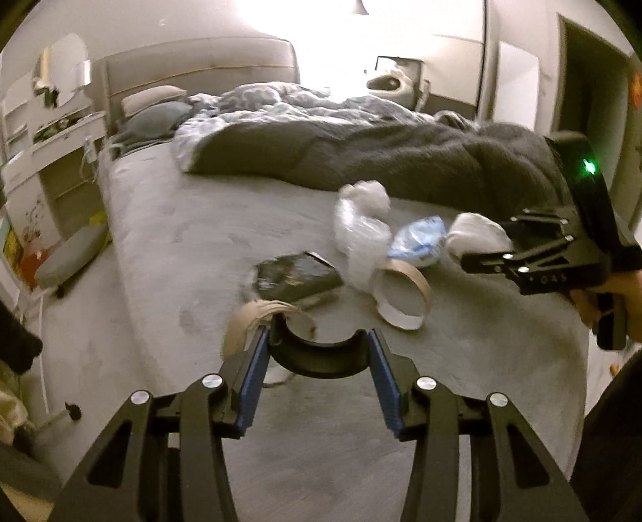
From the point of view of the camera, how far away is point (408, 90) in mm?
1511

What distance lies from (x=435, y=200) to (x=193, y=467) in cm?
40.7

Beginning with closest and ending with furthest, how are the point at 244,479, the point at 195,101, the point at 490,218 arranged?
1. the point at 244,479
2. the point at 490,218
3. the point at 195,101

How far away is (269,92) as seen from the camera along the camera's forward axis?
122.5 centimetres

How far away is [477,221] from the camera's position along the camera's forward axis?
0.209m

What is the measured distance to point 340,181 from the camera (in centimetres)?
37.6

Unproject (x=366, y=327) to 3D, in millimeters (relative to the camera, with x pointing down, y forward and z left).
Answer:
(52, 195, -36)

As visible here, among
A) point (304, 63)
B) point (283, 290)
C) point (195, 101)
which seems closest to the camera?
point (283, 290)

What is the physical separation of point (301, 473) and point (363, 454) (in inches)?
1.50

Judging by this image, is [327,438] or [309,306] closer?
[327,438]

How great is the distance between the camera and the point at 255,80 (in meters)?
1.471

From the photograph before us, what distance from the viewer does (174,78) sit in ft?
3.535

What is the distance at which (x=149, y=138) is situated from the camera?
0.797 m

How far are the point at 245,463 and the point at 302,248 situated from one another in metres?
0.209

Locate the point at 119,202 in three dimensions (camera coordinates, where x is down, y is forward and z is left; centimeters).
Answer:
(-13.2, 42.3, 43.7)

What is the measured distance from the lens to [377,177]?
0.364 meters

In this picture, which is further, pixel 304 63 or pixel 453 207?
pixel 304 63

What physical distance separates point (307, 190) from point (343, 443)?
0.344 m

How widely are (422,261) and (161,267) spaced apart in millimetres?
276

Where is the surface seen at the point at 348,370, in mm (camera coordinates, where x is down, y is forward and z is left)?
(53, 117, -14)

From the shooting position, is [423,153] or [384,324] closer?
[384,324]

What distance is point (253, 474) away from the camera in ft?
0.365

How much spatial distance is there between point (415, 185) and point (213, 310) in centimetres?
31.8
